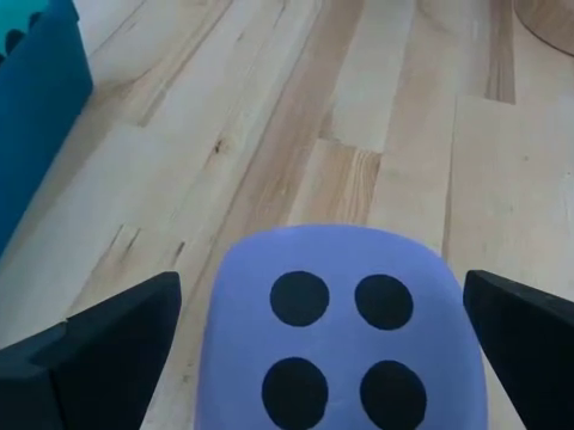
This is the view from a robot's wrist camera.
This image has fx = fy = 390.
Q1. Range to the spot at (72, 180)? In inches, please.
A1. 9.1

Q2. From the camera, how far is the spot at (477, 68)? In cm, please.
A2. 30.2

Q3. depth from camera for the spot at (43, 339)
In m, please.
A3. 0.067

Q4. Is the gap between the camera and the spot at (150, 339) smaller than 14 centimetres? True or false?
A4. true

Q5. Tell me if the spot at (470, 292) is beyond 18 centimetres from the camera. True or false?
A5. false

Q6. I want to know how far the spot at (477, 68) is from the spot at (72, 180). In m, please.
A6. 0.302

